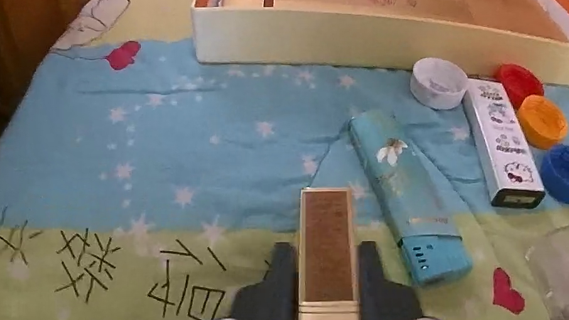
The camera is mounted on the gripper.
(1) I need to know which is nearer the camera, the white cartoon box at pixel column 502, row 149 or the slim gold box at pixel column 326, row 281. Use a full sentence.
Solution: From the camera's viewpoint, the closer of the white cartoon box at pixel column 502, row 149 and the slim gold box at pixel column 326, row 281 is the slim gold box.
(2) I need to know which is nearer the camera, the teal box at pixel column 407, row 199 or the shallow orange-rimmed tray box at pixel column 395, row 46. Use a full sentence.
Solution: From the camera's viewpoint, the closer of the teal box at pixel column 407, row 199 and the shallow orange-rimmed tray box at pixel column 395, row 46 is the teal box.
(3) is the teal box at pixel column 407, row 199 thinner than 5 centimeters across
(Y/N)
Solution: Y
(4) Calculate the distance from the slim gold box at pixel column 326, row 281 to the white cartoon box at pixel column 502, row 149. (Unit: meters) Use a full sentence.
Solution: The real-world distance between the slim gold box at pixel column 326, row 281 and the white cartoon box at pixel column 502, row 149 is approximately 0.11 meters.
